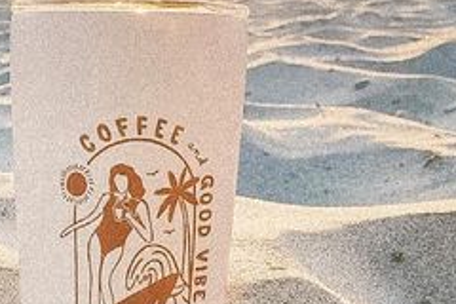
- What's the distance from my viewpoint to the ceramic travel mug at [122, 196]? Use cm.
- 57.5 centimetres.
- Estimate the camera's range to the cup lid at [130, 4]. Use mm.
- 593 millimetres.
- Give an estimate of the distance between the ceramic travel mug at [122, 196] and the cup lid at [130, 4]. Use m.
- 0.072 metres.
